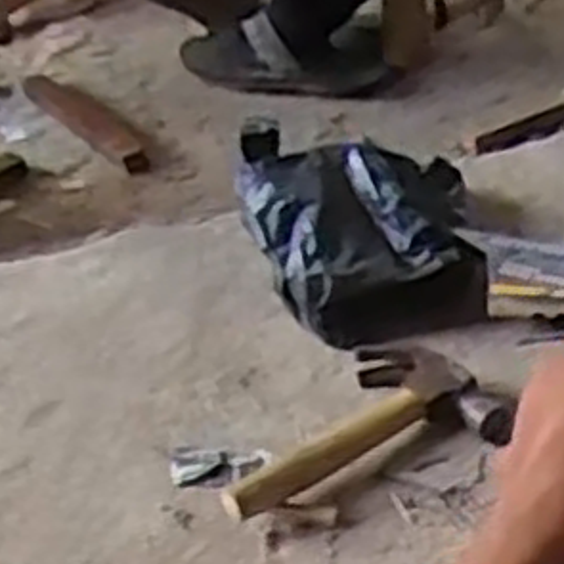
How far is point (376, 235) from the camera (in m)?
1.09
